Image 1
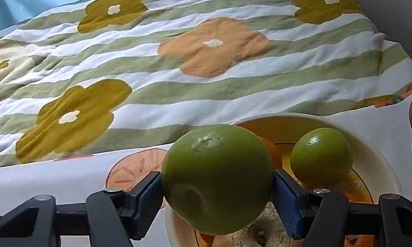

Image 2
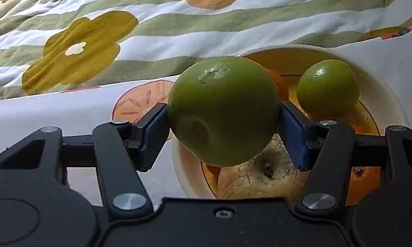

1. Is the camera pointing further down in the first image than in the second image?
No.
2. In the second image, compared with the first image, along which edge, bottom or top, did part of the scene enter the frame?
Bottom.
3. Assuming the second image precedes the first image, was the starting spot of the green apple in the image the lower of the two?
No.
